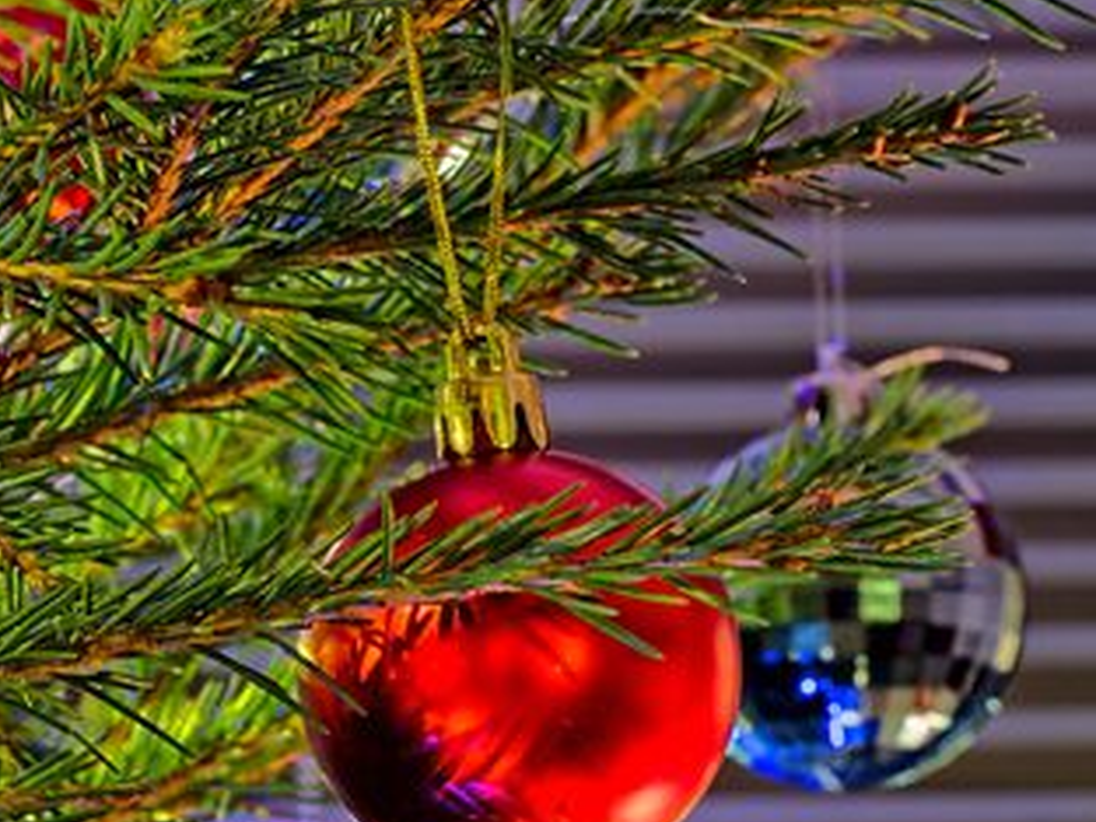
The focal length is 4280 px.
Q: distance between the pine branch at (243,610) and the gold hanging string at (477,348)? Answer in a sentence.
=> The pine branch at (243,610) and the gold hanging string at (477,348) sit about 102 millimeters from each other.
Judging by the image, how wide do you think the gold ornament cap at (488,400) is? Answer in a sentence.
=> The true width of the gold ornament cap at (488,400) is 15 millimeters.
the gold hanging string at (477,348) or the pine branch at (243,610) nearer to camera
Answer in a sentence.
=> Between the gold hanging string at (477,348) and the pine branch at (243,610), the one that comes first in depth is the pine branch.
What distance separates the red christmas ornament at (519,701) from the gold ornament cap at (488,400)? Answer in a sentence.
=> The straight-line distance between the red christmas ornament at (519,701) and the gold ornament cap at (488,400) is 52 millimeters.
